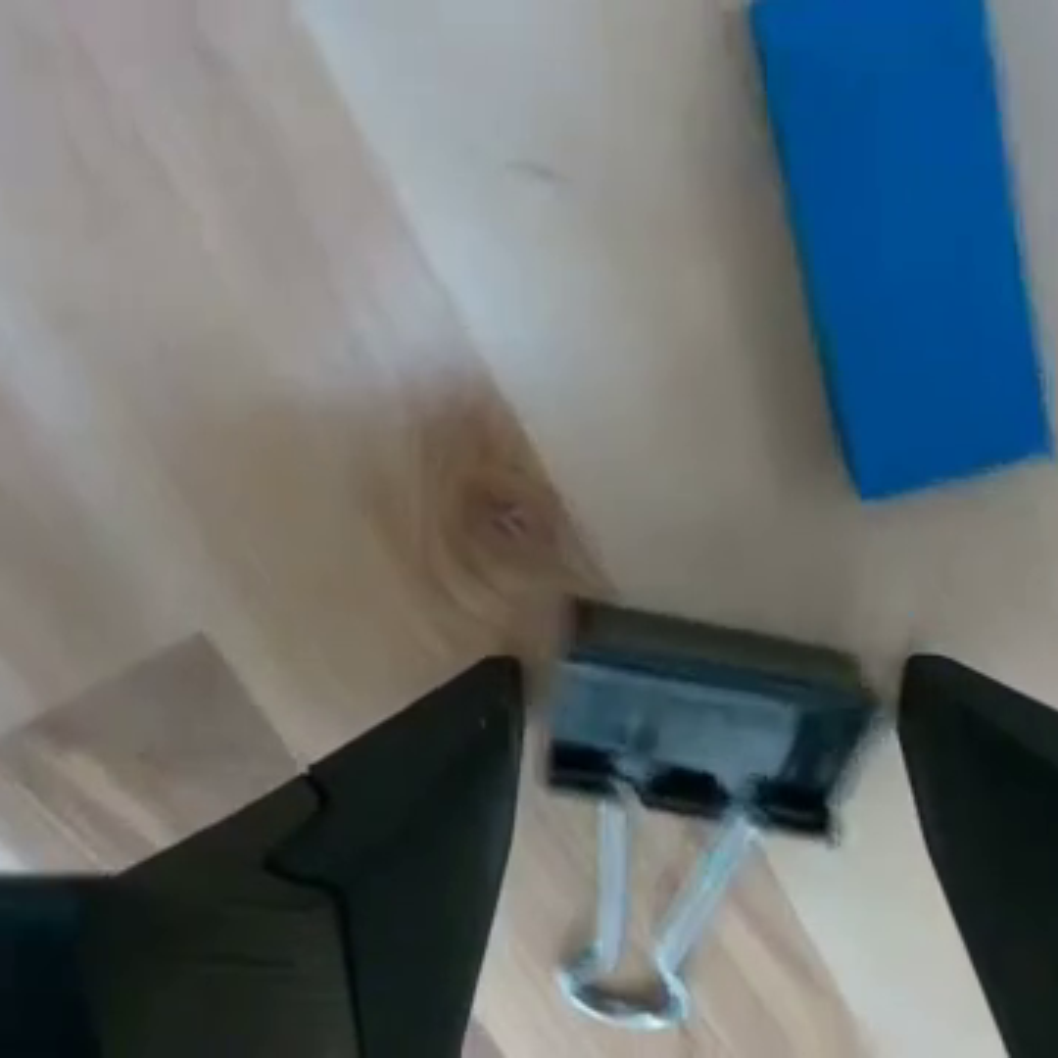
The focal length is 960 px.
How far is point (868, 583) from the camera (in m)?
0.11
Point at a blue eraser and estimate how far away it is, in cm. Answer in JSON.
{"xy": [897, 236], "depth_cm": 9.2}
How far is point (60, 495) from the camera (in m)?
0.11
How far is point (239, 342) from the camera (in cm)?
10.2
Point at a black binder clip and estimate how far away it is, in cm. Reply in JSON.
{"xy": [706, 730], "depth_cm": 10.5}
